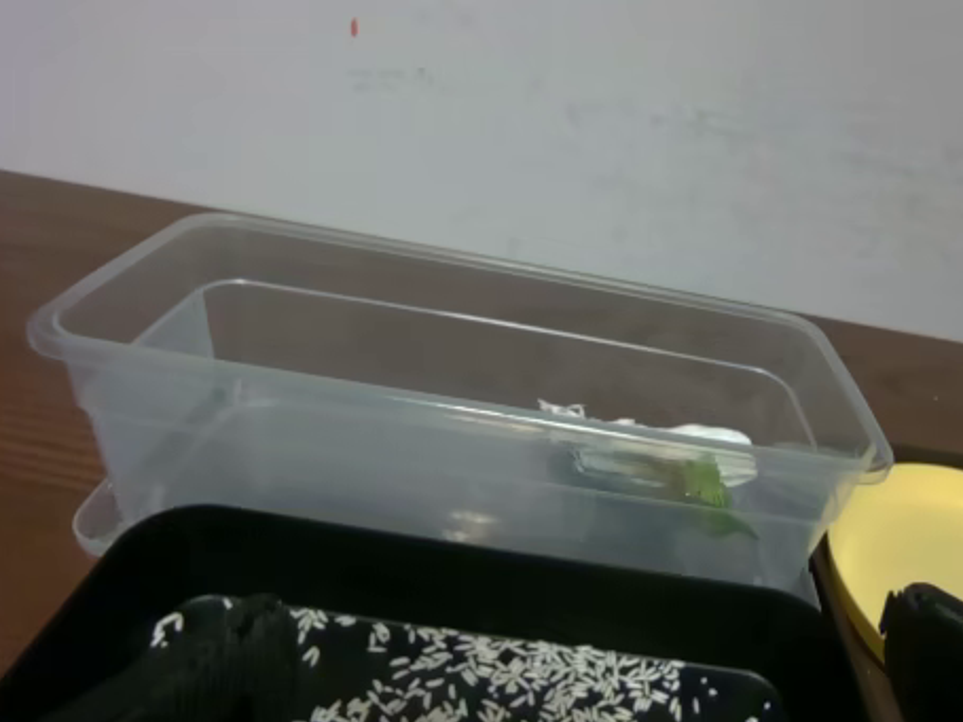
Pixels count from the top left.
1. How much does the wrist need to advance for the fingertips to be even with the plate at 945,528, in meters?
0.239 meters
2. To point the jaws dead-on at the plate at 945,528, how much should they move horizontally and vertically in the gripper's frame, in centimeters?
20.3 centimeters to the right / 17.1 centimeters down
